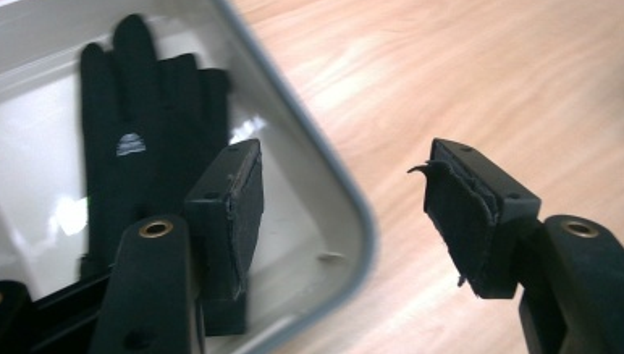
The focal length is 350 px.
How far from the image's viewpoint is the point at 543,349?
6.5 cm

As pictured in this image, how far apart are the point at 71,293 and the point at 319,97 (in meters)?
0.24

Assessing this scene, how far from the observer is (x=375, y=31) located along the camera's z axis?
31.8 cm

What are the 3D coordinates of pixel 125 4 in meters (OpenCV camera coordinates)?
(-0.141, -0.131, 0.267)

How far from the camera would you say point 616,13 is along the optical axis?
14.40 inches

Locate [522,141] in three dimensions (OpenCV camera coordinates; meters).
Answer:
(0.188, -0.032, 0.305)

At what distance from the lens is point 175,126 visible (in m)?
0.26

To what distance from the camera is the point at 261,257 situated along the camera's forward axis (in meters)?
0.25

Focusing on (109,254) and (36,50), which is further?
(36,50)

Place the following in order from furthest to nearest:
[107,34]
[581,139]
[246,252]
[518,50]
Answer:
[518,50]
[581,139]
[107,34]
[246,252]

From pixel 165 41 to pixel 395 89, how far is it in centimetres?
19.6

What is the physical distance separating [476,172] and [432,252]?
0.20m

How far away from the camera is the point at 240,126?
274mm

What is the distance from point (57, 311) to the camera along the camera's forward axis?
0.07 metres

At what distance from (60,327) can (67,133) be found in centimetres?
23.8

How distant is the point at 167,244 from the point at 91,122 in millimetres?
228

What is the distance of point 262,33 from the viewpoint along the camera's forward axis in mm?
303

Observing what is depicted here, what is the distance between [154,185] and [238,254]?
186 millimetres

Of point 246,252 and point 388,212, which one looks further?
point 388,212

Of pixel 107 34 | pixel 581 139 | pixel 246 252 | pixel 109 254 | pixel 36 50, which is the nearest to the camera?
pixel 246 252

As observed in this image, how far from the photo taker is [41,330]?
0.214ft

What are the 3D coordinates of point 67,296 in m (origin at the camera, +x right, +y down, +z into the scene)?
(-0.048, 0.023, 0.069)

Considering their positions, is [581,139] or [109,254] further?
[581,139]
